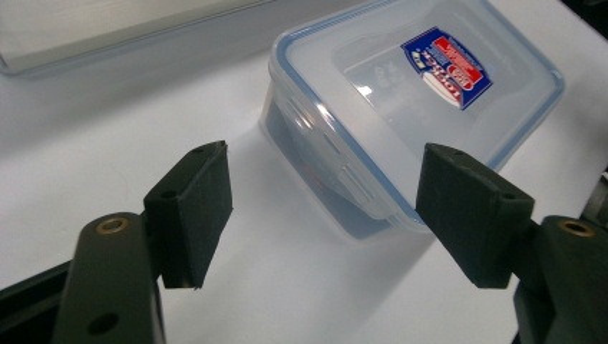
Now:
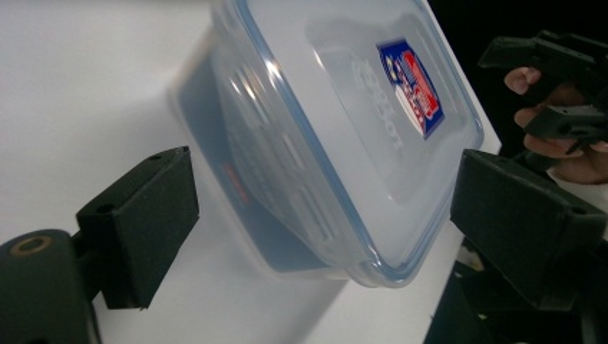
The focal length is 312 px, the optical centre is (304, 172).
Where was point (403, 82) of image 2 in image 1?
[433, 67]
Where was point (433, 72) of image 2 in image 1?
[477, 45]
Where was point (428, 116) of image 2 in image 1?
[466, 89]
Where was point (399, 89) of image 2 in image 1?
[428, 75]
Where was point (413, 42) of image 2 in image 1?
[449, 25]
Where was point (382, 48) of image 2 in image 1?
[407, 45]
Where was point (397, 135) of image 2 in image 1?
[427, 113]
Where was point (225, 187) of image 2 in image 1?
[309, 181]
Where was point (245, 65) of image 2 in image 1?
[292, 96]
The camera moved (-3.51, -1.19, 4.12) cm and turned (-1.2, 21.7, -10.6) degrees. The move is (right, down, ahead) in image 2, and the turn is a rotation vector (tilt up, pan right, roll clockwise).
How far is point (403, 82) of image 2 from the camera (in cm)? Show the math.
Same point in image 1: (433, 67)
Lens distortion: small
With the camera's turn undone = (433, 67) rotated by (1.2, -21.7, 10.6) degrees = (325, 82)
Shift in x = 325 - 403 = -78 px
Pixels from centre = 325 - 304 = 21 px
Depth = (focal length * move right - pixels from centre * move ahead) / shift = (312 * (-3.51) - 21 * 4.12) / (-78) = (-1095.12 - 86.52) / (-78) = -1181.64 / (-78) = 15.1 cm
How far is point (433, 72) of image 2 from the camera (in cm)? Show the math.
Same point in image 1: (477, 45)
Lens distortion: small
With the camera's turn undone = (477, 45) rotated by (1.2, -21.7, 10.6) degrees = (363, 74)
Shift in x = 363 - 433 = -70 px
Pixels from centre = 363 - 304 = 59 px
Depth = (focal length * move right - pixels from centre * move ahead) / shift = (312 * (-3.51) - 59 * 4.12) / (-70) = (-1095.12 - 243.08) / (-70) = -1338.2 / (-70) = 19.1 cm
